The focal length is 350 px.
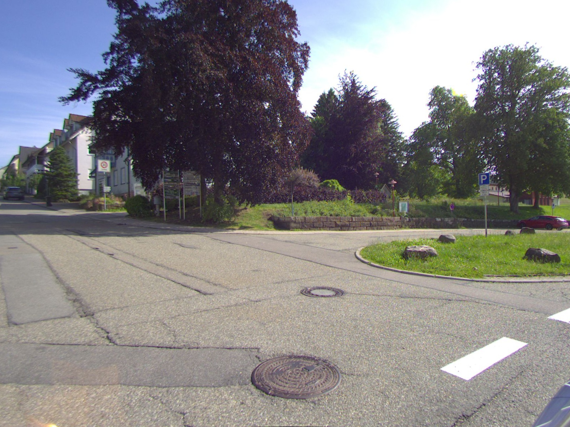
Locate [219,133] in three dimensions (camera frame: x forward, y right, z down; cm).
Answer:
(1958, -359, -425)

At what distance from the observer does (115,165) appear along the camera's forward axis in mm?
34364

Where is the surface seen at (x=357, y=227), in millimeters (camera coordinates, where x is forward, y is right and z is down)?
(23020, 4732, 919)

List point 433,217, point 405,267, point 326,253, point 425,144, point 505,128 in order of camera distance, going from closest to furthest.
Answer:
point 405,267 < point 326,253 < point 433,217 < point 505,128 < point 425,144

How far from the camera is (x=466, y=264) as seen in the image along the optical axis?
8753mm

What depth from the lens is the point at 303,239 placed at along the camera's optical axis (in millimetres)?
14650

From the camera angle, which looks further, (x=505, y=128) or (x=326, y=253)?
(x=505, y=128)

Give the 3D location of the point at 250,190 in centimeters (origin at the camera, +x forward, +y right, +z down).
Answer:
(1888, -183, -119)

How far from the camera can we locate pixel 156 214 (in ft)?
67.0

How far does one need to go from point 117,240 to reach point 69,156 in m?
36.6

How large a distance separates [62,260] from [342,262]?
7.04 meters

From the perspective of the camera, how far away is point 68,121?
46.2 m

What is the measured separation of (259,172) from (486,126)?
31.5 meters

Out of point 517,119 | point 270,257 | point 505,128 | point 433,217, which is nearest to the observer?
point 270,257

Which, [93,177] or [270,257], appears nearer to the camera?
[270,257]

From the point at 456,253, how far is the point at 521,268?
1.73m

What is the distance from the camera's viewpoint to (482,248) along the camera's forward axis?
11385mm

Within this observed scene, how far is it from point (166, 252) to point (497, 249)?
10144 mm

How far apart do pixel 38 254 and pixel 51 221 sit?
11.3 m

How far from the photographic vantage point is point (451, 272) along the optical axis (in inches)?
329

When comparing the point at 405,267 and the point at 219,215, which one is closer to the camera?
the point at 405,267

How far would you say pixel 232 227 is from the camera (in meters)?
18.7

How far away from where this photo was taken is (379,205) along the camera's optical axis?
28190 millimetres
